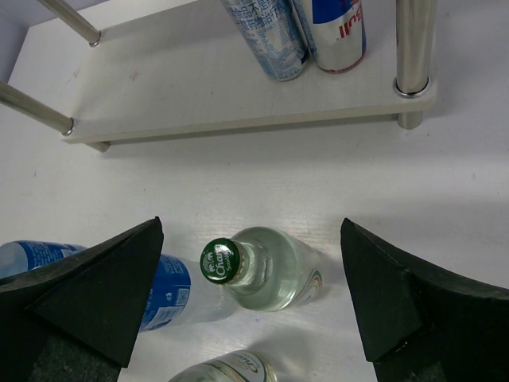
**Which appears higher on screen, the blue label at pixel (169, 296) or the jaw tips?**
the jaw tips

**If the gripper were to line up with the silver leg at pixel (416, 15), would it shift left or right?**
right

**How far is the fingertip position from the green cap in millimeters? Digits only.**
46

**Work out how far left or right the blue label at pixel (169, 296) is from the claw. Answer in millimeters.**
67 left

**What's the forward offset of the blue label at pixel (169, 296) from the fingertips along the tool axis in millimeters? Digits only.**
10

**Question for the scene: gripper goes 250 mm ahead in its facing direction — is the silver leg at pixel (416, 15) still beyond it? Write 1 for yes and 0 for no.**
0

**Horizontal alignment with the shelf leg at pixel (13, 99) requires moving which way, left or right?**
left

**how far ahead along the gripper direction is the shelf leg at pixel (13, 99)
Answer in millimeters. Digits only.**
250

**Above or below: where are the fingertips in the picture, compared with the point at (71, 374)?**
above

